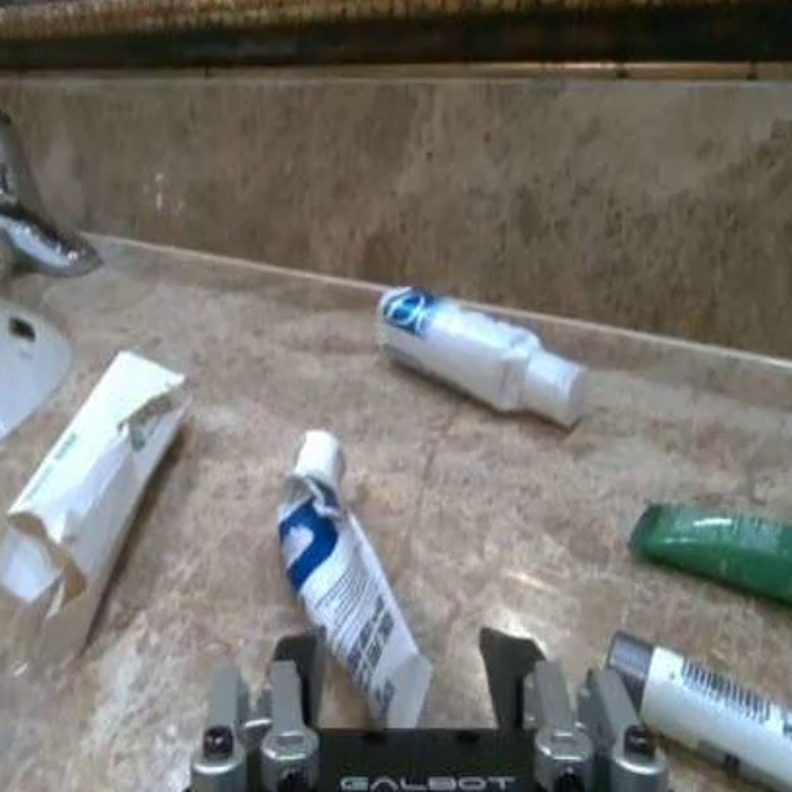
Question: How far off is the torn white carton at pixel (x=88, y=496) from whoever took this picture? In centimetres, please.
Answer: 27.3

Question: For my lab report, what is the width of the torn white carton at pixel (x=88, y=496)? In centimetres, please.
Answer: 4.7

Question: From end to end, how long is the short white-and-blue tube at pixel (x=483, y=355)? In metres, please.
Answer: 0.131

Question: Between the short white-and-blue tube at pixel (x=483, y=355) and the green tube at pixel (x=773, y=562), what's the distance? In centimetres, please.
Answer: 15.8

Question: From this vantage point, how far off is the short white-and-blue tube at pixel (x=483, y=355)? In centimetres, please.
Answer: 34.5

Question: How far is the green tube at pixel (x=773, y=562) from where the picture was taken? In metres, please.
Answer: 0.243

